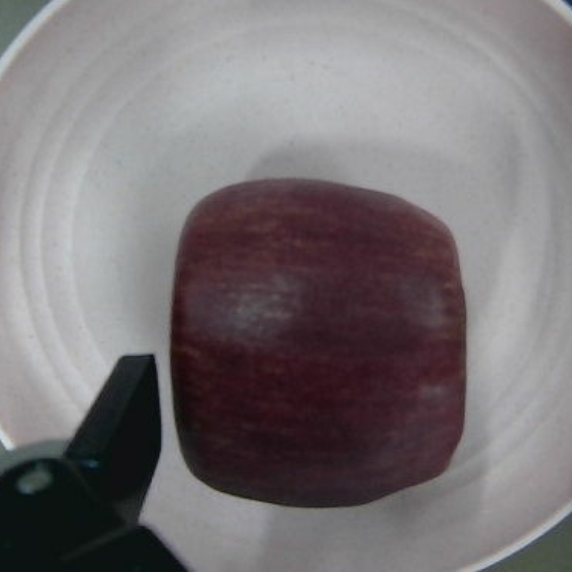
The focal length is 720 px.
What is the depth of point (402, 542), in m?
0.221
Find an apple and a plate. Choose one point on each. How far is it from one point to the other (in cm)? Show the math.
Apple: at (319, 299), depth ≈ 14.1 cm
Plate: at (355, 46), depth ≈ 19.5 cm
Difference in the image plane ≈ 6.2 cm
Depth difference = 19.5 - 14.1 = 5.4 cm
Total distance = sqrt(difference in the image plane^2 + depth difference^2) = sqrt(6.2^2 + 5.4^2) = 8.2 cm
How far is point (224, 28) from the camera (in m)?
0.192
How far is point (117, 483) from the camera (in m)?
0.116
